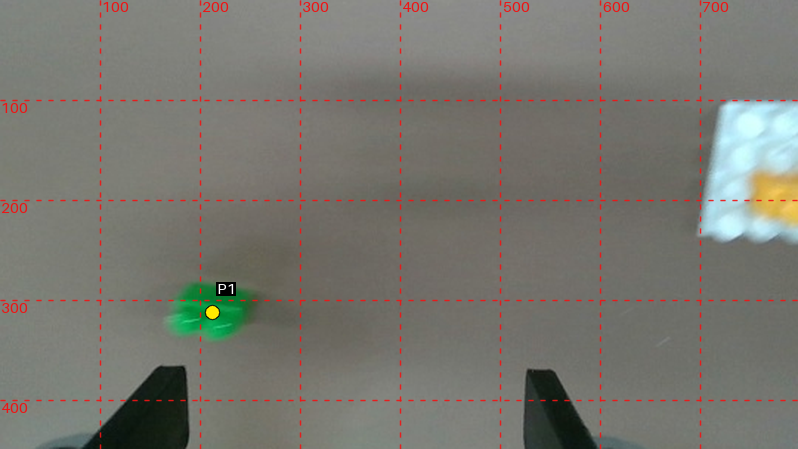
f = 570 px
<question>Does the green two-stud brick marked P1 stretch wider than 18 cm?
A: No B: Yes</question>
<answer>A</answer>
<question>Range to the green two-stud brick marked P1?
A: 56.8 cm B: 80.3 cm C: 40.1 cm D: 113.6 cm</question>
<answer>A</answer>
